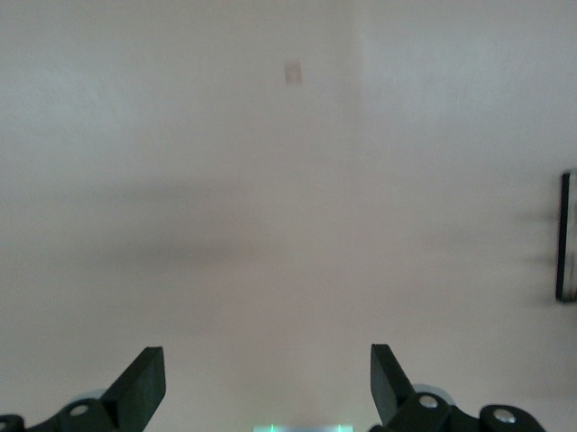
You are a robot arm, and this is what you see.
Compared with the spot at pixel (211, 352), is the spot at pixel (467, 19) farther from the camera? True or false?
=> false
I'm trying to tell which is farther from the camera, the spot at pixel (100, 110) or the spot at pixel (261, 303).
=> the spot at pixel (261, 303)
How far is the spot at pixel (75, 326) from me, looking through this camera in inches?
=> 24.1 in
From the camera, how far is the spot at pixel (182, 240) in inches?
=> 22.4 in
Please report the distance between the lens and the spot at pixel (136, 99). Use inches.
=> 20.3 in
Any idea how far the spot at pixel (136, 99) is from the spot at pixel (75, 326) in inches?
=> 16.1 in
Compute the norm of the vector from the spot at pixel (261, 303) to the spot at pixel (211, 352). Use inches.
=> 5.2 in
